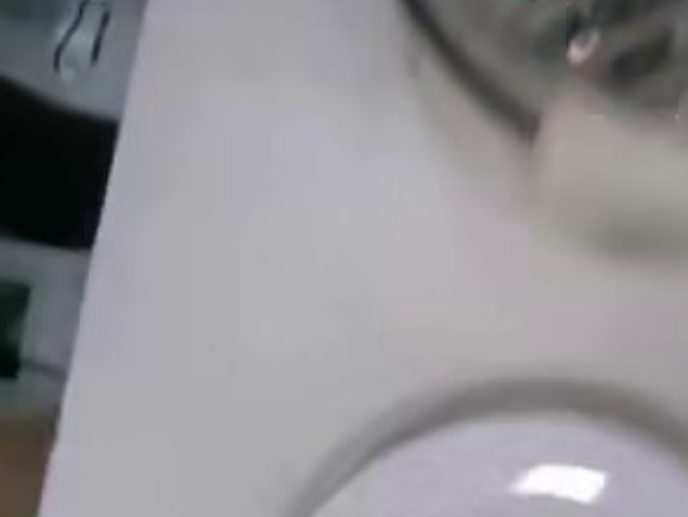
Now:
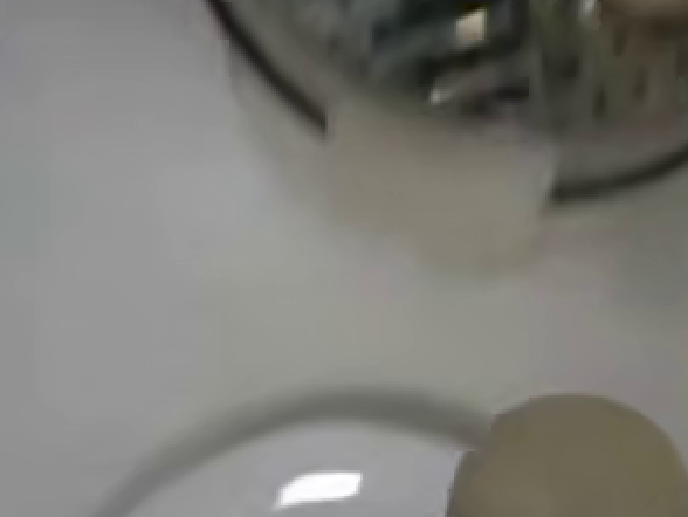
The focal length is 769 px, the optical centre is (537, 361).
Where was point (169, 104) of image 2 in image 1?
[350, 85]
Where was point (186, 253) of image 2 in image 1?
[369, 234]
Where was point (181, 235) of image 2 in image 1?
[364, 216]
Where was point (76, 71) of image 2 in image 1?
[263, 56]
